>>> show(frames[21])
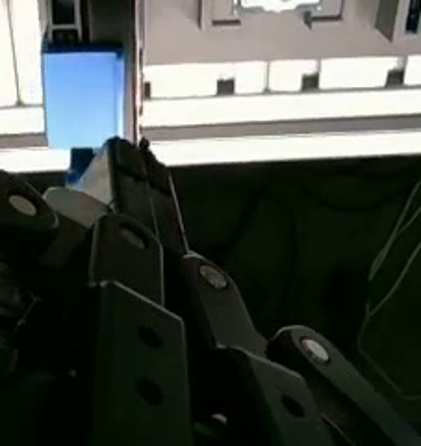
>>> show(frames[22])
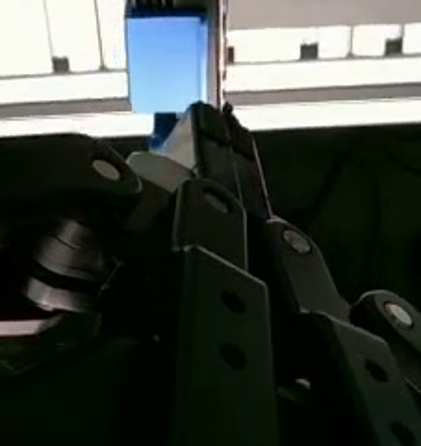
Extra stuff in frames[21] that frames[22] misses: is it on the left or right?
right

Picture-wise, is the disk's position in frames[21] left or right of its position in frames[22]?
left

